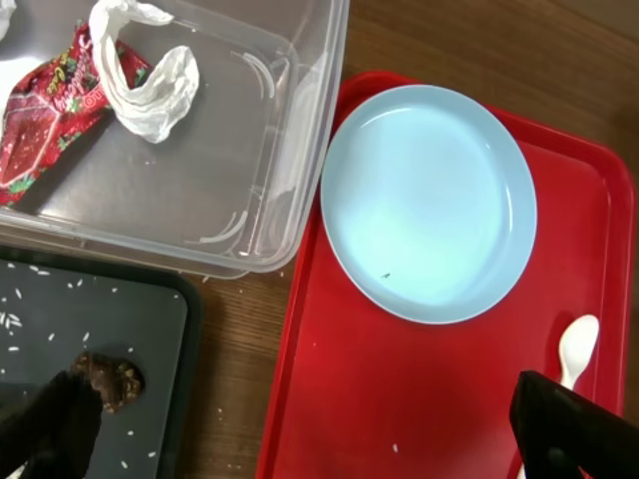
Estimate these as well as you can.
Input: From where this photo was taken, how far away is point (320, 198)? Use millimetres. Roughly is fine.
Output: roughly 325 mm
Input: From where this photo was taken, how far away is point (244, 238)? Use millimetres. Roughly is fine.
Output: roughly 307 mm
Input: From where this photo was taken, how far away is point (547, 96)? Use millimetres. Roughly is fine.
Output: roughly 406 mm
